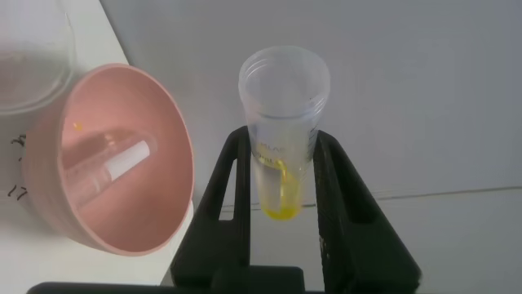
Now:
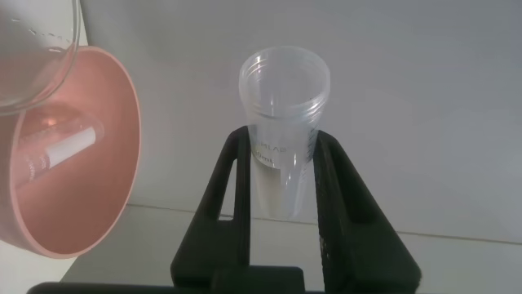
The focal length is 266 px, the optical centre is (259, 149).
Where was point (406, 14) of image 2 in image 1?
out of view
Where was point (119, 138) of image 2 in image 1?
[172, 147]
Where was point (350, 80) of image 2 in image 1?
[392, 18]
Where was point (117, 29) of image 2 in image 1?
[152, 53]
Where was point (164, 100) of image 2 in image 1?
[208, 105]
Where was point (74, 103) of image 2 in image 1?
[127, 124]
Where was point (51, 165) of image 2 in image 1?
[113, 177]
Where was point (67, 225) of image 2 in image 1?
[139, 230]
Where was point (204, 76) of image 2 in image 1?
[236, 69]
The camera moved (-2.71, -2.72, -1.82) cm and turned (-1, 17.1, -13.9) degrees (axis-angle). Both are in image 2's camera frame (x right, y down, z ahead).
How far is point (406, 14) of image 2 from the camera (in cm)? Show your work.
Match in image 1: out of view, so can't triangulate
Depth ~ 26.4 cm
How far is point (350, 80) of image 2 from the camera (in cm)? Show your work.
Match in image 1: (392, 18)
Lens distortion: small
Corrected for the turn = (392, 18) rotated by (1, -17.1, 13.9) degrees = (329, 50)
Disparity in y = 50 - 80 = -30 px
Pixels from centre = 50 - 149 = -99 px
Depth = (focal length * move down - pixels from centre * move ahead) / disparity = (266 * (-2.72) - (-99) * (-1.82)) / (-30) = (-723.52 - 180.18) / (-30) = -903.7 / (-30) = 30.1 cm
